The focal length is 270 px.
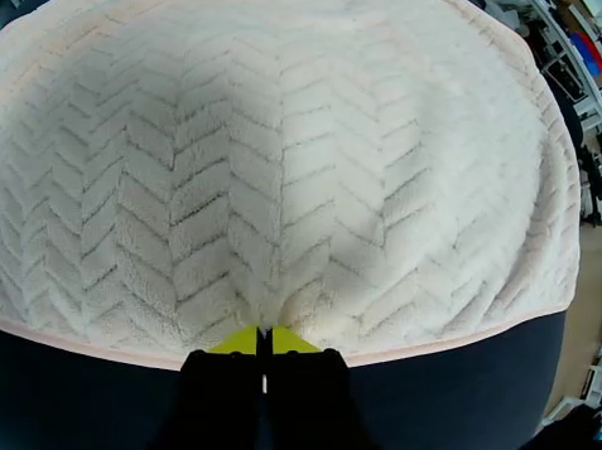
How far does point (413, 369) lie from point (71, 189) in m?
0.205

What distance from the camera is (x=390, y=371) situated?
4.54 inches

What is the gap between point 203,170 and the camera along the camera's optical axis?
0.112 m

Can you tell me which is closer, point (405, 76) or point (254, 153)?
point (254, 153)

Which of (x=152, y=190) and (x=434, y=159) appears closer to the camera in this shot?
(x=152, y=190)

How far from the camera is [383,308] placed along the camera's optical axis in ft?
0.377

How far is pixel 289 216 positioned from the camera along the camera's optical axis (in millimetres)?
116

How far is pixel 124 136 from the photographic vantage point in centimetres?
10.8

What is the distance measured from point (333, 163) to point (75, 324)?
0.506 feet

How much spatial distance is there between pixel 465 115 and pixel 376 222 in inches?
4.33

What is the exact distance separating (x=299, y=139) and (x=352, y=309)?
8.2 centimetres

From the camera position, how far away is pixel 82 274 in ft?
0.312

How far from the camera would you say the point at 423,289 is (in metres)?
0.118

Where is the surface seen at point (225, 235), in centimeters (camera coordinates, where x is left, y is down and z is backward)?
(3.2, 0.4, -11.0)

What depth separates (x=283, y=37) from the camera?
0.132m

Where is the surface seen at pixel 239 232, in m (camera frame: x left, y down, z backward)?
(0.026, 0.003, -0.111)

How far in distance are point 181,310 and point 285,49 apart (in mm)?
150

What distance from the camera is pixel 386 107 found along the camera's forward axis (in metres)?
0.134

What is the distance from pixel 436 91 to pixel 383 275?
0.415 ft

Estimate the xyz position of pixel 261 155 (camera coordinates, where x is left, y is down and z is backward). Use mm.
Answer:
(17, -32, -117)

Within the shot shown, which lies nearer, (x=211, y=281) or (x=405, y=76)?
(x=211, y=281)
